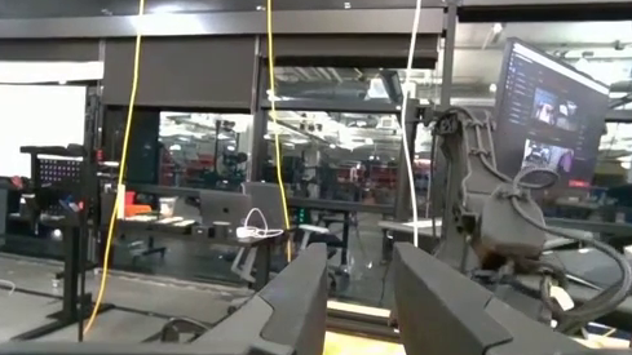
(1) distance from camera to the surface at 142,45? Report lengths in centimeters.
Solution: Roughly 346.7 centimeters.
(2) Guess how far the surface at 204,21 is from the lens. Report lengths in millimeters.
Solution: 3322 millimeters or so.
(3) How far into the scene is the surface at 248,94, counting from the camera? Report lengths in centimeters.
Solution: About 329.7 centimeters from the camera.
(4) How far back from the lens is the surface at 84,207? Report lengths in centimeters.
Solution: I'd estimate 214.2 centimeters.
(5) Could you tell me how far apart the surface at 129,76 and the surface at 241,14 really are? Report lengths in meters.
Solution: roughly 1.073 meters
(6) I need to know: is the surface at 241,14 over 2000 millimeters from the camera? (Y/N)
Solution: Y.
